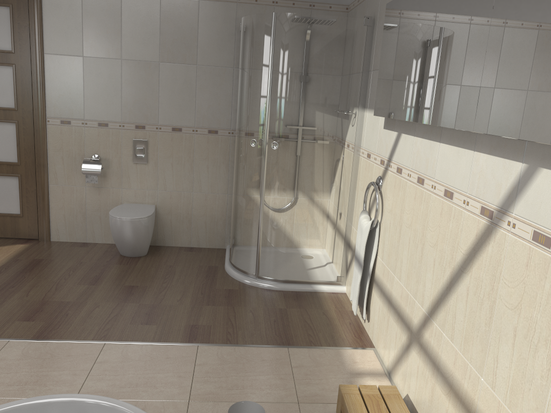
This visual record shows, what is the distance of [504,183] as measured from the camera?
152cm

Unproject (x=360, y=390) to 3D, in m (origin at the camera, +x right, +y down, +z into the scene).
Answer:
(0.38, 0.81, 2.10)

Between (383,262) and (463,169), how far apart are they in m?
0.99

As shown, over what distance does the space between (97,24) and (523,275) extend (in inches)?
142

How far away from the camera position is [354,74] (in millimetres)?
3177

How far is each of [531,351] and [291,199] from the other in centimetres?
214

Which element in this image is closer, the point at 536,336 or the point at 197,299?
the point at 536,336

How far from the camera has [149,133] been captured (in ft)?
13.2

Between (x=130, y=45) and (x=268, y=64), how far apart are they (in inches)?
52.8

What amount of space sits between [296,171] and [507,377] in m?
2.08

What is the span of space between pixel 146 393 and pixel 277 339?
2.74 feet

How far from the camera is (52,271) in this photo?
11.5 feet

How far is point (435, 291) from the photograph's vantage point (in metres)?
1.99

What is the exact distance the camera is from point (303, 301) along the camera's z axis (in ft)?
10.8

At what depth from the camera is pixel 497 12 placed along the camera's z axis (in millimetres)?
1454

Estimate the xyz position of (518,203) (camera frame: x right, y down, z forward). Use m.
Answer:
(0.73, -0.01, 1.43)

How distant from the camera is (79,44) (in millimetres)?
3819

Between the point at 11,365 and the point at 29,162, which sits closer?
the point at 11,365

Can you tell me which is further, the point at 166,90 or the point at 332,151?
the point at 166,90

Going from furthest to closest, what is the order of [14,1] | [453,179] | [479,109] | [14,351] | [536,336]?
[14,1] > [14,351] > [453,179] > [479,109] > [536,336]

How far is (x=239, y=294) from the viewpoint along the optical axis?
3.34m

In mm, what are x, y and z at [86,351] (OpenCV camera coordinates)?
(-989, 761, 2494)

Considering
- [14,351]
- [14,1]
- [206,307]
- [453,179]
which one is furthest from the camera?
[14,1]
